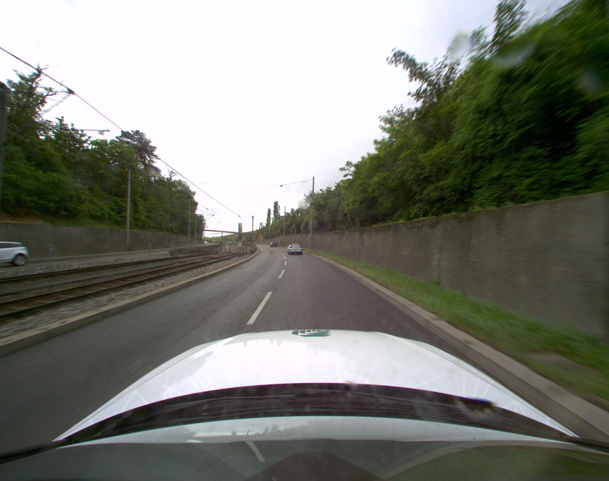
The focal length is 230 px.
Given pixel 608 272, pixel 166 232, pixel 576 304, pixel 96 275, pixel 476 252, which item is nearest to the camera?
pixel 608 272

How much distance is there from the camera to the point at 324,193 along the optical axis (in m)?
34.4

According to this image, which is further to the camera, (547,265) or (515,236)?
(515,236)

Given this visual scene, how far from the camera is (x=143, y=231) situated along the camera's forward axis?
38287 mm

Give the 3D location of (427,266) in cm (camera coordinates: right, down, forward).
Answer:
(370, 78, 692)

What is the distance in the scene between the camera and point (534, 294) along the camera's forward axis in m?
3.63

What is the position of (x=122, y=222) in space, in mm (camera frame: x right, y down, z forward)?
(-27244, -2571, 35414)

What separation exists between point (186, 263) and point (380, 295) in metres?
16.9

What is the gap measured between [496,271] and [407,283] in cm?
250

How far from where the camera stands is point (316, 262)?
17800 millimetres

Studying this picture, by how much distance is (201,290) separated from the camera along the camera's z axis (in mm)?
7859

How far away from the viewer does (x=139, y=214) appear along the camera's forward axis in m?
40.4

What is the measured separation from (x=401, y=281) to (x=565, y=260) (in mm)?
3832

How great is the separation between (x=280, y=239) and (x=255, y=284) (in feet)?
228

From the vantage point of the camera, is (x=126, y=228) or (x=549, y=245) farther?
(x=126, y=228)

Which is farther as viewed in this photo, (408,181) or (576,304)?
(408,181)

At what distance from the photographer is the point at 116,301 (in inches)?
233

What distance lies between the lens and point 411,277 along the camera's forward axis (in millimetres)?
7598

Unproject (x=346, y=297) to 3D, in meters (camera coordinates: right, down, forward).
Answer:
(1.18, 1.56, 6.41)

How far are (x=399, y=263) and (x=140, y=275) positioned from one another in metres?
12.4

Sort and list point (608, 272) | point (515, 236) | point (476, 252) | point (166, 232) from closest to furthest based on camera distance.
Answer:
1. point (608, 272)
2. point (515, 236)
3. point (476, 252)
4. point (166, 232)

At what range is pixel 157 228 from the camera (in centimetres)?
4797

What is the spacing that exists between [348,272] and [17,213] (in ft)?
94.6
